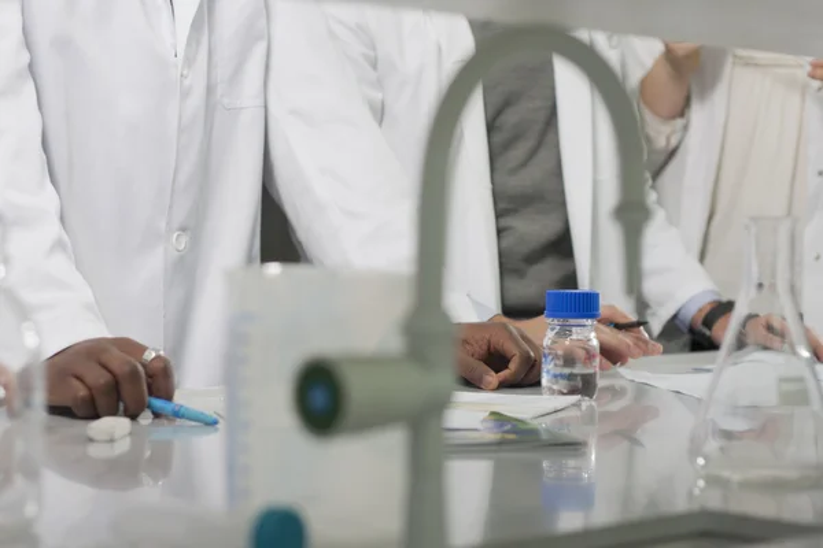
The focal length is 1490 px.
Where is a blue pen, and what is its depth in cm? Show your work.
Position in the image: (180, 411)
Endpoints: (148, 403), (218, 421)
Apparent span = sqrt((218 - 148)**2 + (421 - 403)**2) = 72 px
Physical span ~ 6.7 cm
Distance from the camera = focal length * physical span / apparent span = 1490 * 6.7 / 72 = 138.7 cm
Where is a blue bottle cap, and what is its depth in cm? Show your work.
Position in the image: (572, 304)
Endpoints: (546, 303), (598, 304)
Apparent span = sqrt((598 - 546)**2 + (304 - 303)**2) = 52 px
Physical span ~ 5.1 cm
Distance from the camera = focal length * physical span / apparent span = 1490 * 5.1 / 52 = 146.1 cm
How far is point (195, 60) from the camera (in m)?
2.005
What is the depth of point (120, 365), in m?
1.377
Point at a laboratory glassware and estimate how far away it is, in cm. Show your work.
Position in the image: (571, 344)
Endpoints: (569, 395), (572, 291)
Apparent span = sqrt((572 - 569)**2 + (395 - 291)**2) = 104 px
Physical span ~ 10.9 cm
Distance from the camera = focal length * physical span / apparent span = 1490 * 10.9 / 104 = 156.2 cm
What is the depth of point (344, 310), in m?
1.030
